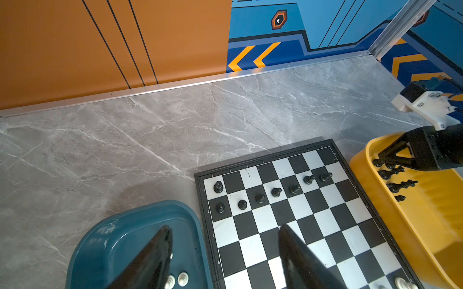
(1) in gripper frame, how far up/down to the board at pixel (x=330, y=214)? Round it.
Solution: The up/down move of the end effector in its own frame that lines it up with the board at pixel (x=330, y=214) is 0.15 m down.
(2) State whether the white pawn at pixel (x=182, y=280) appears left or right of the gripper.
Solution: Should be left.
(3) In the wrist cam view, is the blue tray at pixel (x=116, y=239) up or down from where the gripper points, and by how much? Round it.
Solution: 0.16 m down in the tool frame.
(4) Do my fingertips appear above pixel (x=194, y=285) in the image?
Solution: Yes.
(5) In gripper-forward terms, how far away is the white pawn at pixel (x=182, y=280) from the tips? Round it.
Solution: About 0.07 m, forward only.
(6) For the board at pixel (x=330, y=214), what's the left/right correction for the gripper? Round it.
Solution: 0.19 m right to line up with the board at pixel (x=330, y=214).
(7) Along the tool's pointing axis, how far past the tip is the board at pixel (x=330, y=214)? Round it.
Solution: Roughly 0.14 m.
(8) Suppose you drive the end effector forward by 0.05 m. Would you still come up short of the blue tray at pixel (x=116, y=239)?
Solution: yes
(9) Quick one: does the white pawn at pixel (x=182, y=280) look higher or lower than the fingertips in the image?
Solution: In the image, the white pawn at pixel (x=182, y=280) appears lower than the fingertips.
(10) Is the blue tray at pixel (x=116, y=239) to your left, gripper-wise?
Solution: yes
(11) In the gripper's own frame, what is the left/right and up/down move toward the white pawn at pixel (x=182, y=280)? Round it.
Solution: To center the white pawn at pixel (x=182, y=280) on the tool axis, the gripper moves 0.06 m left and 0.20 m down.
